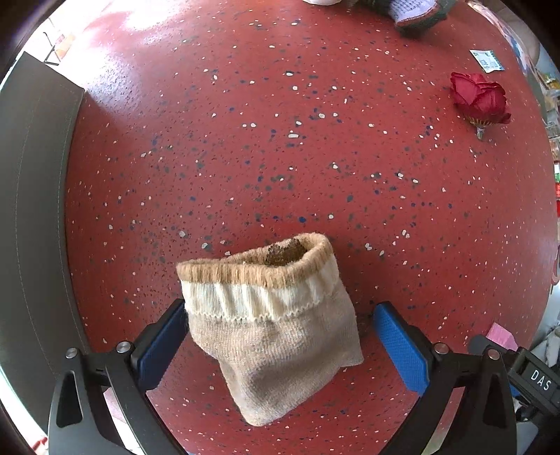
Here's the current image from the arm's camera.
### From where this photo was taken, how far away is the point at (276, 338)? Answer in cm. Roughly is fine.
It's 8cm away.

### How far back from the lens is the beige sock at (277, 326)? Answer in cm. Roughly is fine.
Looks like 8cm.

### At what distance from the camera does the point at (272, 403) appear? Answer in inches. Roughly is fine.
It's about 3in away.

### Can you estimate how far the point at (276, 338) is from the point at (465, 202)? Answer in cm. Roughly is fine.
My estimate is 17cm.

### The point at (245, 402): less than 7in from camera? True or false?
True.

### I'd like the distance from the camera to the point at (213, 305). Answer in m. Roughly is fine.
Around 0.08m.

